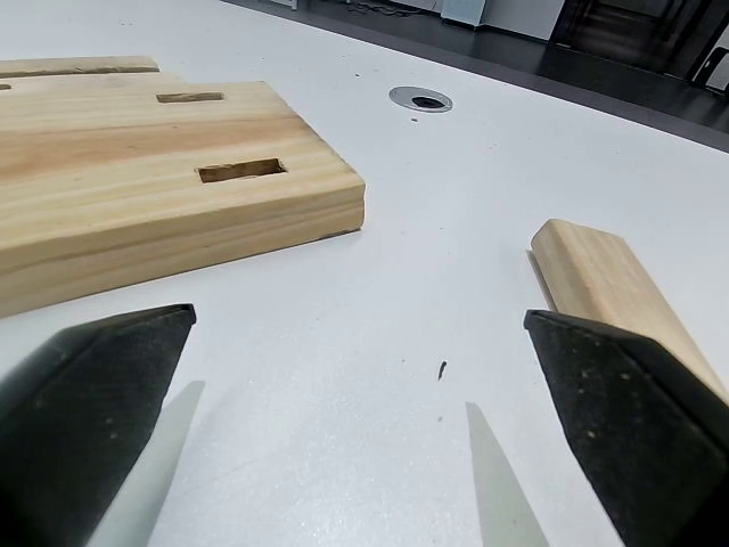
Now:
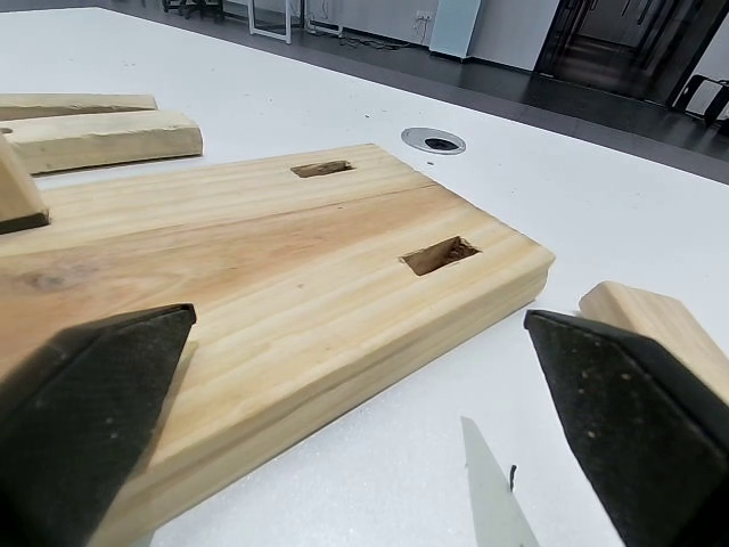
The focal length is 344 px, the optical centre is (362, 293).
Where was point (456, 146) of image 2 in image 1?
[442, 104]
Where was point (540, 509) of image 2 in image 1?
[461, 396]
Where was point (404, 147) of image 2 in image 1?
[391, 104]
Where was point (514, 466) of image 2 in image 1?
[444, 362]
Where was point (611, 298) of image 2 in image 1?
[555, 233]
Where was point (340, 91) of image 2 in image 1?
[333, 51]
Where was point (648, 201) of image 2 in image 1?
[628, 160]
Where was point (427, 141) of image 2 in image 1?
[414, 100]
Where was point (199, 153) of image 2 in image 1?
hidden
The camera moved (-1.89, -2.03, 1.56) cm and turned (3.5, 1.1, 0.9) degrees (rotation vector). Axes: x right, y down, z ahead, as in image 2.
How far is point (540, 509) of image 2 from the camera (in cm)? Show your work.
Match in image 1: (461, 396)
Lens distortion: small
Corrected for the turn = (461, 396) rotated by (-3.5, -1.1, -0.9) degrees = (458, 417)
Parallax in y = 417 − 509 = -92 px
Pixels from centre = 417 − 293 = 124 px
Depth = (focal length × move down − pixels from centre × move ahead) / parallax = (344 × (-2.03) − 124 × 1.56) / (-92) = (-698.32 − 193.44) / (-92) = -891.76 / (-92) = 9.7 cm
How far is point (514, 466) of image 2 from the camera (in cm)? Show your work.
Match in image 1: (444, 362)
Lens distortion: small
Corrected for the turn = (444, 362) rotated by (-3.5, -1.1, -0.9) degrees = (439, 383)
Parallax in y = 383 − 466 = -83 px
Pixels from centre = 383 − 293 = 90 px
Depth = (focal length × move down − pixels from centre × move ahead) / parallax = (344 × (-2.03) − 90 × 1.56) / (-83) = (-698.32 − 140.4) / (-83) = -838.72 / (-83) = 10.1 cm
